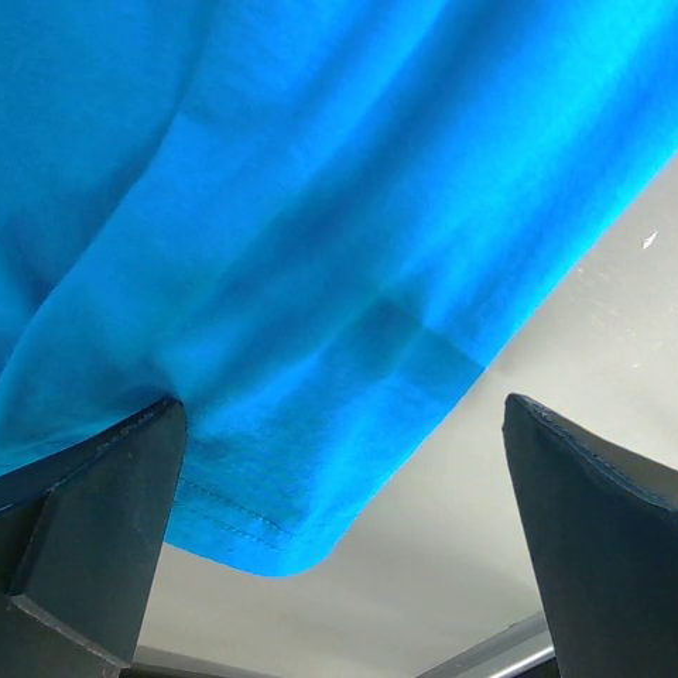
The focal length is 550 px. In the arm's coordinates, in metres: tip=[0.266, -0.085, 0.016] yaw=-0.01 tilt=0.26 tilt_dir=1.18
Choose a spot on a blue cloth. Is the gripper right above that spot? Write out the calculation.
Blue cloth: at (283, 215)
Where the gripper would land: (342, 410)
Error right in the image ≈ -0.013 m
Error up in the image ≈ 0.055 m
Image right, in the arm's axes = (cos(yaw), sin(yaw)) = (cos(-0.01), sin(-0.01)) = (1.000, -0.010)
Image up, in the arm's axes = (-sin(yaw), cos(yaw)) = (0.010, 1.000)
Move = error right × image right + error up × image up = -0.013 × (1.000, -0.010) + 0.055 × (0.010, 1.000) = (-0.012, 0.055) m
New position = tip + move = (0.266, -0.085) + (-0.012, 0.055) = (0.254, -0.030) m
Distance to move = √((-0.012)² + 0.055²) = 0.056 m
Lined up (within 0.02 m)? 0.056 ≥ 0.02, so no
